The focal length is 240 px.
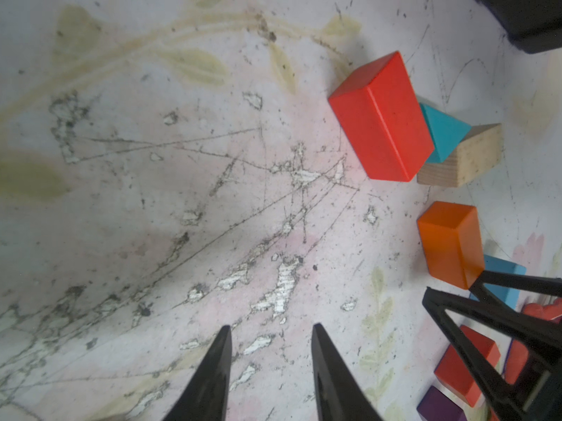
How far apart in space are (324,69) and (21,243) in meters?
0.16

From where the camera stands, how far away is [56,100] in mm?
82

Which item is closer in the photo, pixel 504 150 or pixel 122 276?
pixel 122 276

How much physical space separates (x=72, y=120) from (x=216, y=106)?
0.06 metres

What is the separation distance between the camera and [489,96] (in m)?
0.22

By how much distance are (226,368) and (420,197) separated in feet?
0.61

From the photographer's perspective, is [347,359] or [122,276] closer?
[122,276]

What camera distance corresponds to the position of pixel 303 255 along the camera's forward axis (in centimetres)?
14.8

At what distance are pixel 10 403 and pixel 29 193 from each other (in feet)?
0.26

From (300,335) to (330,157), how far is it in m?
0.11

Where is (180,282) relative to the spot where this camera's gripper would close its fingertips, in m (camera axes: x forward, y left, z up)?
(0.018, 0.046, 0.016)

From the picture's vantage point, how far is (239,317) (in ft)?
0.44

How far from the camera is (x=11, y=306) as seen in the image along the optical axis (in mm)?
86

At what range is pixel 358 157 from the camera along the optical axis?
155mm

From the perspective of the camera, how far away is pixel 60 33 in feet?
0.26

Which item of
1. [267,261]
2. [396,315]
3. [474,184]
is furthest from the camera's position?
[474,184]

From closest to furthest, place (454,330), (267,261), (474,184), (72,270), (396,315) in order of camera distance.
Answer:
(72,270) < (267,261) < (454,330) < (396,315) < (474,184)

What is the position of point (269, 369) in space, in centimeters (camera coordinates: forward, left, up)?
(15.0, 0.8, -9.3)

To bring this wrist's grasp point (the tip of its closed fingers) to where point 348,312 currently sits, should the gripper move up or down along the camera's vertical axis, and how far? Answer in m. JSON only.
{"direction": "down", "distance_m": 0.021}

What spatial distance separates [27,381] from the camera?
92mm

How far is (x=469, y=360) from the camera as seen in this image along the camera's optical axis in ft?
0.54

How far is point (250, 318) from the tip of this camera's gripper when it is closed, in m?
0.04

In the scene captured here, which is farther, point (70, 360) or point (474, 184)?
point (474, 184)

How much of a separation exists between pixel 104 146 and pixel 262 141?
6.9 cm

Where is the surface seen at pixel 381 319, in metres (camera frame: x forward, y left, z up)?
(0.198, -0.081, -0.083)

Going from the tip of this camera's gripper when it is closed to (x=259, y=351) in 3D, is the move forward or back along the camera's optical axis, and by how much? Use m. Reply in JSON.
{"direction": "forward", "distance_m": 0.048}

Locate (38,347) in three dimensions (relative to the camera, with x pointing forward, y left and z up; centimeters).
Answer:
(9.2, 9.7, -5.1)
